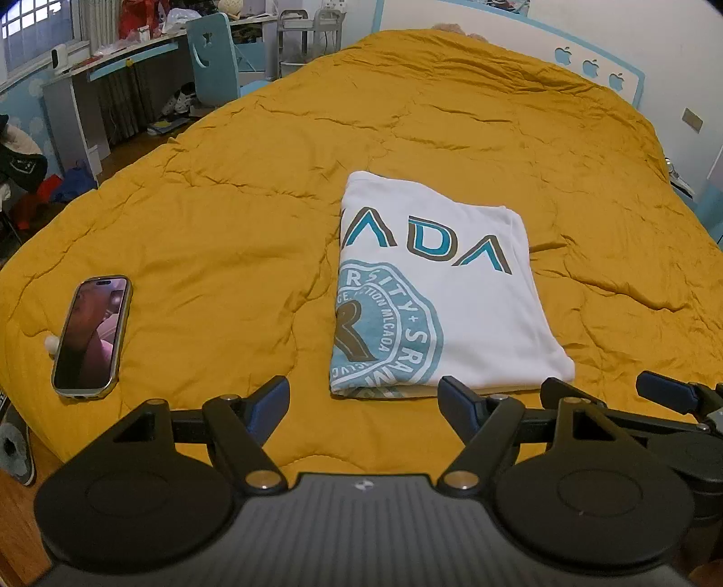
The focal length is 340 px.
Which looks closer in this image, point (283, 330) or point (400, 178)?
point (283, 330)

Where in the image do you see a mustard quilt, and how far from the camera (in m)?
(270,216), 0.433 m

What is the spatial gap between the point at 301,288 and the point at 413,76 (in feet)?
3.89

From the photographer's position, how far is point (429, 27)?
140.3 centimetres

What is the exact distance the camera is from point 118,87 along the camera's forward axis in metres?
1.60

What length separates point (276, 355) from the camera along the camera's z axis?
0.983ft

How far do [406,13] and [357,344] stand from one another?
199.0cm

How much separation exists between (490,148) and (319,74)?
64.8 cm

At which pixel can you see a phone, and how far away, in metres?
(92,337), 0.254 metres

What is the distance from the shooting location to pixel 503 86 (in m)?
1.19

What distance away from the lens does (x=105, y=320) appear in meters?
0.27

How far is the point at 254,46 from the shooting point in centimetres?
142.5

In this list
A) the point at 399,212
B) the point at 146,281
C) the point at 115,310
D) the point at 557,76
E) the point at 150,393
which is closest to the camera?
the point at 150,393

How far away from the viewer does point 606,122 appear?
43.32 inches

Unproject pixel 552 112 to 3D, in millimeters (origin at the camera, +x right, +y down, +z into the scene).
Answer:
(801, -802, 1121)

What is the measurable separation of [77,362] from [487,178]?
693 mm

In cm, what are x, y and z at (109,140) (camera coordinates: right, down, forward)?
(-188.6, -118.2, 176.1)

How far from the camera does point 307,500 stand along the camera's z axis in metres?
0.06

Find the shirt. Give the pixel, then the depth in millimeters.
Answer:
(475, 311), 345 millimeters

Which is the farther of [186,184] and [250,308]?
[186,184]
